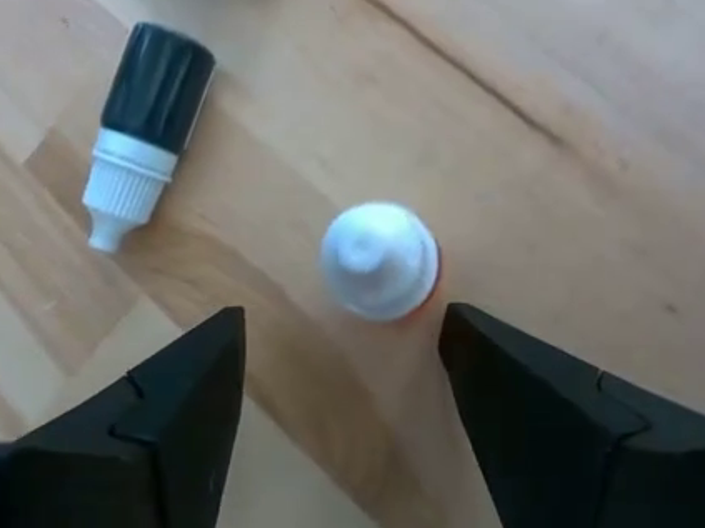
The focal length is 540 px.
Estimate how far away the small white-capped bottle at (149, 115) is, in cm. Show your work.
Real size ≈ 4.5 cm
Endpoints: (100, 250), (179, 34)
Size in pixels = √((179 − 100)² + (250 − 34)²) = 230 px
Distance = focal length × real size / size in pixels = 540 × 4.5 / 230 = 10.6 cm
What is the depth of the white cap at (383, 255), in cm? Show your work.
Real size ≈ 2.0 cm
Endpoints: (339, 300), (419, 220)
Size in pixels = √((419 − 339)² + (300 − 220)²) = 113 px
Distance = focal length × real size / size in pixels = 540 × 2.0 / 113 = 9.6 cm
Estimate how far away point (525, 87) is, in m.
0.097
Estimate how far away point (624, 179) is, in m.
0.093
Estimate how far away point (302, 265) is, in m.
0.102
